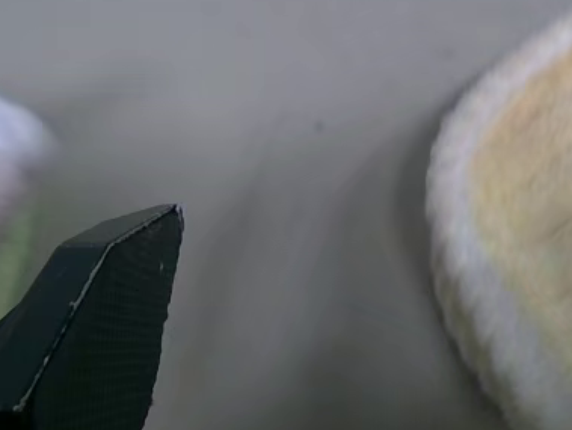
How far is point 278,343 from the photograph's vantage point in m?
0.14

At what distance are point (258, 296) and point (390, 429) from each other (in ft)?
0.15

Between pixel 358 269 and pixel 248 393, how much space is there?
0.125ft

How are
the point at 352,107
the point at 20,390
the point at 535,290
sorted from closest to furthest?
1. the point at 20,390
2. the point at 535,290
3. the point at 352,107

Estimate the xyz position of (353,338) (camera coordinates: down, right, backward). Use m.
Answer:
(0.028, 0.015, -0.135)

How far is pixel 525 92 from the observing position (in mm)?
148

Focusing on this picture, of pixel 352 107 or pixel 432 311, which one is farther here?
pixel 352 107

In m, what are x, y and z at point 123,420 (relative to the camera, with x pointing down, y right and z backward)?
(0.026, -0.021, -0.079)

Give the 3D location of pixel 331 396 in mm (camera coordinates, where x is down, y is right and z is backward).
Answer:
(38, 10, -129)

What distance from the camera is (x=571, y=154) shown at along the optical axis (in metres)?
0.14

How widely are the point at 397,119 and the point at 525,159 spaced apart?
0.04 metres

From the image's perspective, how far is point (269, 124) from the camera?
177 mm

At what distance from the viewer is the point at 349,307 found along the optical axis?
0.460 ft

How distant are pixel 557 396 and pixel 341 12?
136 mm

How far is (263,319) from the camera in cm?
14.4

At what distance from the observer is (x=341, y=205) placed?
155 mm

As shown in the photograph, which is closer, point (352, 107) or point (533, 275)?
point (533, 275)

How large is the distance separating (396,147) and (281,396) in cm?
7.1

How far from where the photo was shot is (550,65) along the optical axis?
0.497ft

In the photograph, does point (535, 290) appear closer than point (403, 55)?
Yes

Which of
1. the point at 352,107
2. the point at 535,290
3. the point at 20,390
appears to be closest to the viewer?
the point at 20,390

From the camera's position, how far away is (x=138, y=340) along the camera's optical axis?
86 mm
